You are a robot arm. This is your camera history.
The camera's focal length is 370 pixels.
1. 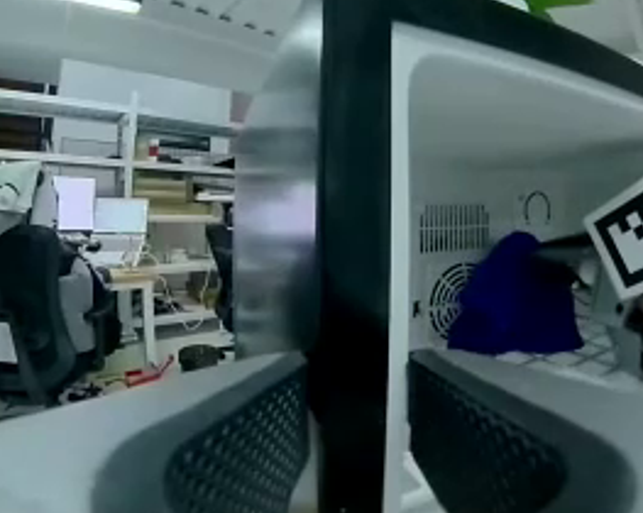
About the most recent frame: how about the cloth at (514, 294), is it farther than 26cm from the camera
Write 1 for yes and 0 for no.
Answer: 1
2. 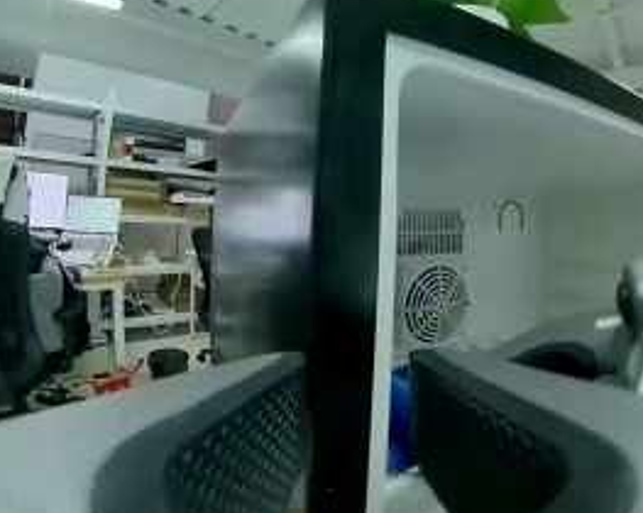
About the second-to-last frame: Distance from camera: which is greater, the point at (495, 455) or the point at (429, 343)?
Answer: point at (429, 343)
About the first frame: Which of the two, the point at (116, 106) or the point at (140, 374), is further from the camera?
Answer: point at (116, 106)
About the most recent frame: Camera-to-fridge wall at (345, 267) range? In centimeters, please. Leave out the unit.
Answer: 11.2
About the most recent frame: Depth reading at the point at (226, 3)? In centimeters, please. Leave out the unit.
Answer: 269.6
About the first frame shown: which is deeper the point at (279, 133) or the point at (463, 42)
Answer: point at (279, 133)
